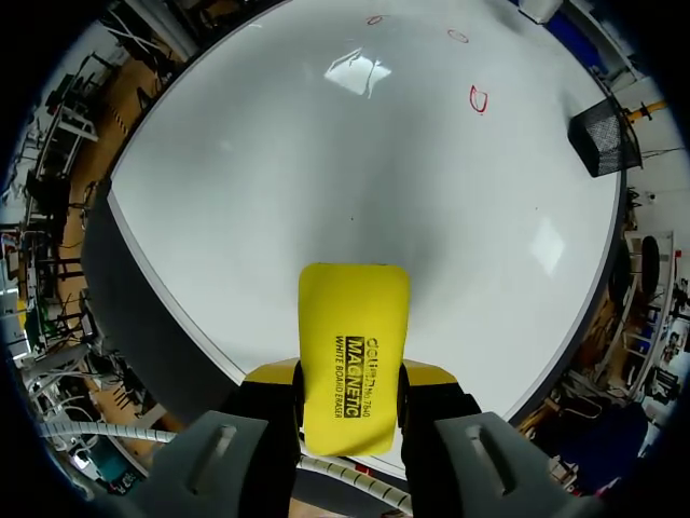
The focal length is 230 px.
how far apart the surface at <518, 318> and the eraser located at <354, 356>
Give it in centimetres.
17.4 cm or so.
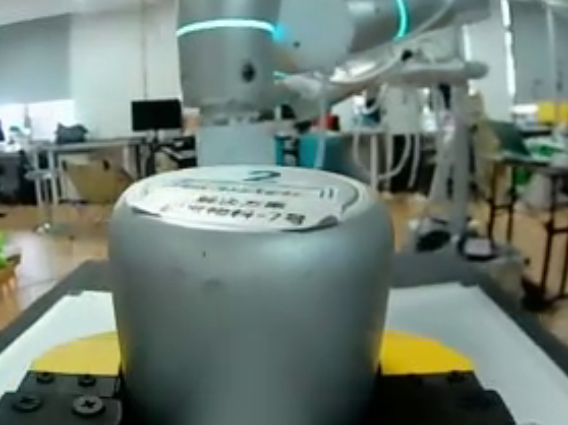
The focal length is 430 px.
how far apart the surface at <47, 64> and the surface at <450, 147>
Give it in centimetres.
470.7 cm or so.
